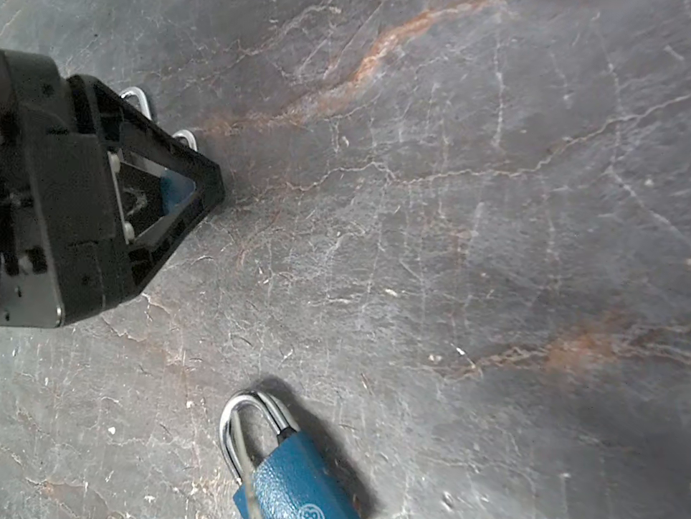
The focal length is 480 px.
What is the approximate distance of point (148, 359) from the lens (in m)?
0.22

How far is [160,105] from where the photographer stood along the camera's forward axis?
242mm

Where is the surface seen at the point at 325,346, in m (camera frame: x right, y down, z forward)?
(-0.008, 0.030, 0.175)

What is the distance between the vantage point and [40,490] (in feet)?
0.81

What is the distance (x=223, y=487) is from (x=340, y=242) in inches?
4.09

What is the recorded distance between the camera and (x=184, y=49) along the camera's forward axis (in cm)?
23.8

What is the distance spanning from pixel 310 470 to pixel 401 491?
29mm

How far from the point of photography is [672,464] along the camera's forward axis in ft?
0.42

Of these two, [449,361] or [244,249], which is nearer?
[449,361]

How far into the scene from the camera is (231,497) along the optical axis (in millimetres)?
184

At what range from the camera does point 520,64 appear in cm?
15.9

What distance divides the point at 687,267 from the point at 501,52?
0.08 m

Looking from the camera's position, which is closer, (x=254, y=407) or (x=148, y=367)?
(x=254, y=407)

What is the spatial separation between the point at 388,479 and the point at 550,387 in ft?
0.18

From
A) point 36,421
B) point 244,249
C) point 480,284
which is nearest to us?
point 480,284

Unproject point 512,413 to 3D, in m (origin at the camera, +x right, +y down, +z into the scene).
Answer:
(0.045, 0.041, 0.144)

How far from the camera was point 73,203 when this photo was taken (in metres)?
0.12

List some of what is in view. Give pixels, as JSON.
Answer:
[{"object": "thin silver held key", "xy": [272, 510]}]
